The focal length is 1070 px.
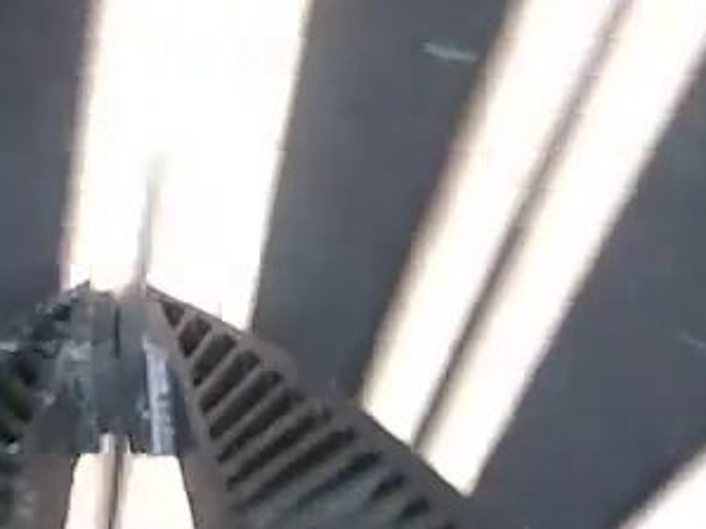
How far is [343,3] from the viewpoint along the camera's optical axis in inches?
4.52

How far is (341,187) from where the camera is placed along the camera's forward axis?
0.422 feet

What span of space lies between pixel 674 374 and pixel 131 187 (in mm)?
78

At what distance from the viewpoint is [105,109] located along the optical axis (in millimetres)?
117

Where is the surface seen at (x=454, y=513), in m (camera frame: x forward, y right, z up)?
(0.094, 0.008, -0.020)

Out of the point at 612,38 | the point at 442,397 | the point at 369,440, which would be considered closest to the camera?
the point at 369,440

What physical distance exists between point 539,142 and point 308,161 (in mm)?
28

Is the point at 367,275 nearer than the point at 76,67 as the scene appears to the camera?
No

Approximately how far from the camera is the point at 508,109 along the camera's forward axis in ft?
0.416

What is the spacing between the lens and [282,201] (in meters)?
0.127

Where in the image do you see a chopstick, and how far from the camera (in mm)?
[201, 10], 110 mm

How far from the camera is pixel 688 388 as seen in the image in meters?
0.155

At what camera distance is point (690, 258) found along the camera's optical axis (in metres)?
0.143

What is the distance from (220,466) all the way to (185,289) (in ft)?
0.111

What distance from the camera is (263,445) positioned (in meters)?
0.100

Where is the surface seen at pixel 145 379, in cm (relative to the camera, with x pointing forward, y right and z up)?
(12.1, -2.3, -1.3)

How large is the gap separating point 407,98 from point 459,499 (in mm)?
48

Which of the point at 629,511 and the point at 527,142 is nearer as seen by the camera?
the point at 527,142
